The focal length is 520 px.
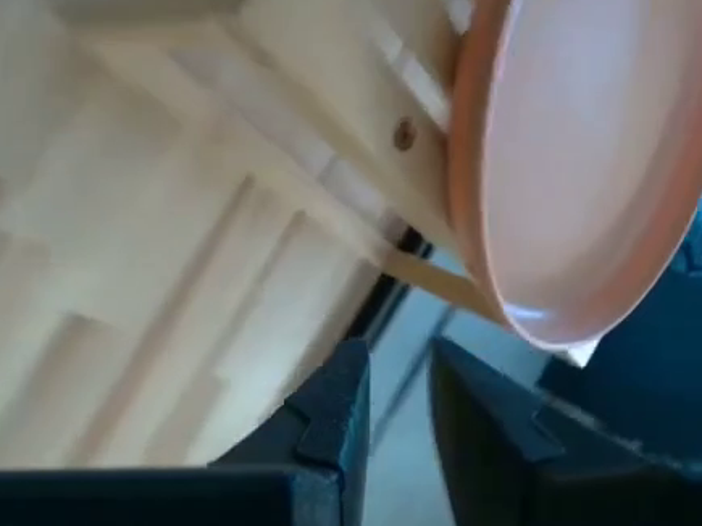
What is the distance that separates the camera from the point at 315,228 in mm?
354

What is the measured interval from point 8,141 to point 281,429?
0.231m

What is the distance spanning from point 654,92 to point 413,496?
90.91 inches

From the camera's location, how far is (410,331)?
1892 mm

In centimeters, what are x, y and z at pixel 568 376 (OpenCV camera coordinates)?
(126.7, 66.2, 300.2)

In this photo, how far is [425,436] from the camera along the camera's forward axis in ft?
7.104

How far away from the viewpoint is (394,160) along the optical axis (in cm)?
14.9

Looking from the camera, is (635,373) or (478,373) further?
(635,373)

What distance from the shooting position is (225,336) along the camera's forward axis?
33.5 cm

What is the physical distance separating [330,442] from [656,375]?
3.397m

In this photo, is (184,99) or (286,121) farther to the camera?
(286,121)

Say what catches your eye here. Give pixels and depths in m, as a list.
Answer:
- peach-pink plate (591, 157): 0.216 m

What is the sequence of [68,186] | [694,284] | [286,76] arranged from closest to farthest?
[286,76]
[68,186]
[694,284]

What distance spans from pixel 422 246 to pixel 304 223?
10.1 centimetres

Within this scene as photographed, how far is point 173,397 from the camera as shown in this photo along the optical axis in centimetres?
32.5

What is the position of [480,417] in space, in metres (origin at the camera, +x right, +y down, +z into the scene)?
(0.019, 0.023, 0.078)

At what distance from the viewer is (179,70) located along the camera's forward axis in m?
0.262

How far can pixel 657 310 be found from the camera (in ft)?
10.379
